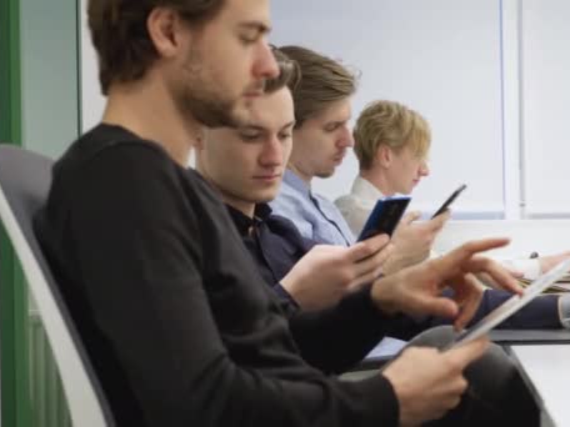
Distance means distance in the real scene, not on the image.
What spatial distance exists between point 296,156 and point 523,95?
207cm

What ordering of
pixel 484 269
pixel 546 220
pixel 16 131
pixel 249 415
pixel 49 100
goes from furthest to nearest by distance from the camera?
pixel 546 220 → pixel 49 100 → pixel 16 131 → pixel 484 269 → pixel 249 415

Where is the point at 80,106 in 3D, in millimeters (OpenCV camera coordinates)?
(-645, -338, 2822)

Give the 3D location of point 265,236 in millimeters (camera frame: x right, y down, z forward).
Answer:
(-40, 47, 1832)

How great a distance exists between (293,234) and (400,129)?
53.5 inches

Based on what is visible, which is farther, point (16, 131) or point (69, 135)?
point (69, 135)

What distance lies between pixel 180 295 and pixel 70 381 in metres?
0.15

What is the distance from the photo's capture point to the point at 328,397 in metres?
0.94

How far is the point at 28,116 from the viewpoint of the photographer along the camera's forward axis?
213cm

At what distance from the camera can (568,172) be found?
4.14m

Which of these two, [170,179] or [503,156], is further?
[503,156]

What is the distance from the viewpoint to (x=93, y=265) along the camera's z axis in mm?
880

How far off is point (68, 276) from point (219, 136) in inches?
35.3

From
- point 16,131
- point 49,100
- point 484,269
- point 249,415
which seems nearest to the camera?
point 249,415

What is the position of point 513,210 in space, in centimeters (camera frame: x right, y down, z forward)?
(107, -1, 420)

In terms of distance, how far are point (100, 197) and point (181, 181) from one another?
0.12 metres

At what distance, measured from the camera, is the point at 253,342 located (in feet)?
3.32

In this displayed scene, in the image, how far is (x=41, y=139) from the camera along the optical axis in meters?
2.31

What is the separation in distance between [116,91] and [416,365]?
485 millimetres

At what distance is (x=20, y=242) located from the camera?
898 millimetres

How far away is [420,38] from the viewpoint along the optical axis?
4.15 m

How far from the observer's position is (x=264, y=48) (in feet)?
3.73

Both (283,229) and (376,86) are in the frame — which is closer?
(283,229)
